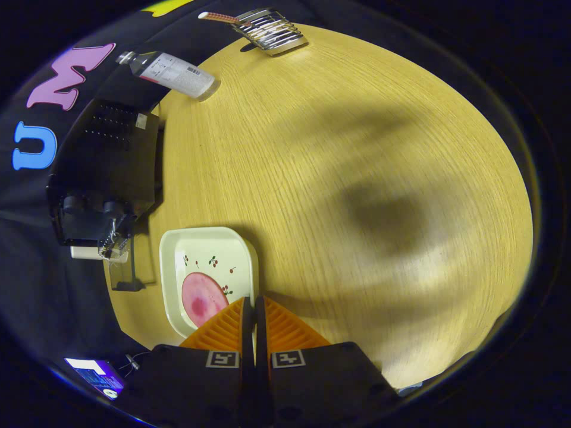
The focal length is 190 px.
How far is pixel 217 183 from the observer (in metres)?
0.201

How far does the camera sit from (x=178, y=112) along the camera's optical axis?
28.3 cm

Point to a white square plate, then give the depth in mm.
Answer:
(176, 249), 212 mm

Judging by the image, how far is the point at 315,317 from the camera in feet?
0.454

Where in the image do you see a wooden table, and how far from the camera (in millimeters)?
[355,178], 136 millimeters

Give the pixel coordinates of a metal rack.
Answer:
(272, 30)

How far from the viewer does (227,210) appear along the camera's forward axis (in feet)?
0.627

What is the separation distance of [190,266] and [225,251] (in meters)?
0.064

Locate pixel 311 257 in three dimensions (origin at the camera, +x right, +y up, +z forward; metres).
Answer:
(0.021, -0.038, 0.147)

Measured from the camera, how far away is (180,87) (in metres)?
0.207

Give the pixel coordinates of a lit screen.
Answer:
(96, 374)

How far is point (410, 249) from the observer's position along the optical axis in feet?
0.370

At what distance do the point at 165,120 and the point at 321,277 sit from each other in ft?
1.409

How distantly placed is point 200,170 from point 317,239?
169 millimetres

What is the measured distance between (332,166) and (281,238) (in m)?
0.079

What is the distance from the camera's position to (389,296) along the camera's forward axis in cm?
11.5

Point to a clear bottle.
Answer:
(172, 74)

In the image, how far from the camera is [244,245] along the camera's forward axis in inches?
5.76

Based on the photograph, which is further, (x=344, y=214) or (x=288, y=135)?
(x=288, y=135)

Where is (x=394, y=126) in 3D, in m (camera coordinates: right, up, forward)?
(0.090, 0.078, 0.121)

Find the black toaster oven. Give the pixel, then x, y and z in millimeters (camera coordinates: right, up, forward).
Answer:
[108,172], at (-237, 71, 179)

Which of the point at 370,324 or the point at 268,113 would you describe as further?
the point at 268,113

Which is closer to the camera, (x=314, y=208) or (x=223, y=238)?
(x=314, y=208)
